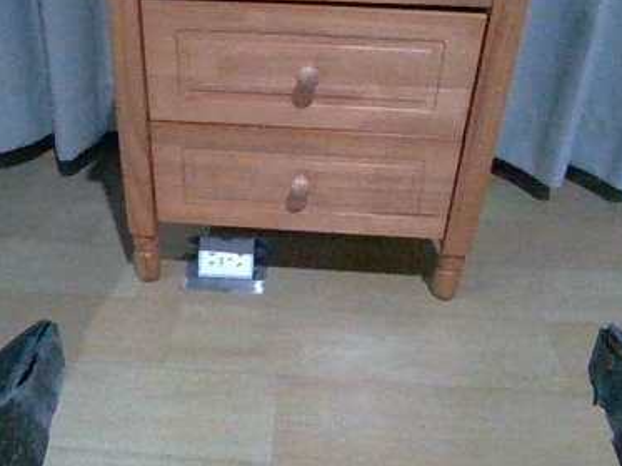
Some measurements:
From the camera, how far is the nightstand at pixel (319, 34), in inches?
I'd say 27.9 inches.
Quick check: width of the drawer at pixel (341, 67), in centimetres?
I'd estimate 13.5 centimetres.
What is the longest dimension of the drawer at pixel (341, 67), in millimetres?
Maybe 359 millimetres.
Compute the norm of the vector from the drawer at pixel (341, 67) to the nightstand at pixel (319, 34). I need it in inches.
The distance is about 1.7 inches.
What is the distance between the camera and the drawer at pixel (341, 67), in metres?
0.727 metres from the camera.
